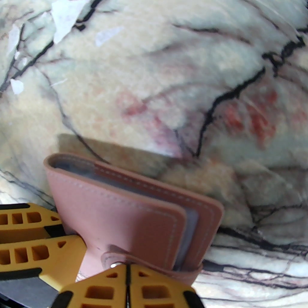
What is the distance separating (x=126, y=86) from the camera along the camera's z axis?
0.223ft

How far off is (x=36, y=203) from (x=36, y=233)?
0.138 ft

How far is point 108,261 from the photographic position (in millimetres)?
95

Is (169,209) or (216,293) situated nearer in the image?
(169,209)

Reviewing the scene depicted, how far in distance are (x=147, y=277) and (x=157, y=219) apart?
2.6 centimetres

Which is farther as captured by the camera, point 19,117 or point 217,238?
point 19,117

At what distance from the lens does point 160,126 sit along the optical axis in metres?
0.07

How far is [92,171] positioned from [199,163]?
0.155 feet

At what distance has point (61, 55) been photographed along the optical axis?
2.85 inches

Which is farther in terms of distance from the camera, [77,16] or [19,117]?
[19,117]

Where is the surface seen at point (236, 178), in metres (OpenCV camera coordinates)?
(0.029, 0.008, 0.066)

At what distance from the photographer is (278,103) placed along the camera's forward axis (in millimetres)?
50

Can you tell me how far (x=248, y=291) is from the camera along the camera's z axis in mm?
88

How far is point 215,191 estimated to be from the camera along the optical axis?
0.235ft

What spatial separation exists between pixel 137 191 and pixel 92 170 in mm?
23

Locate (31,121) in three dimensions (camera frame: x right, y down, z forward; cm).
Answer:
(-7.0, -1.9, 9.9)

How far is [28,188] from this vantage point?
13.7 cm

